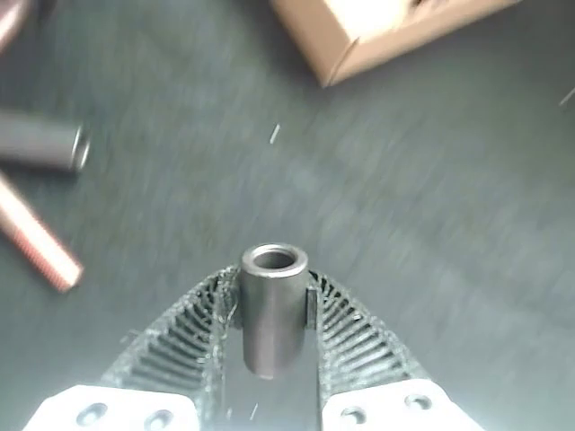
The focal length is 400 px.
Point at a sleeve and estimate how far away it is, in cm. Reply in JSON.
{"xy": [270, 314], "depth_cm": 11.7}
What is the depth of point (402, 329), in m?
0.193
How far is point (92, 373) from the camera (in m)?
0.155
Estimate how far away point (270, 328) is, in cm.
11.9
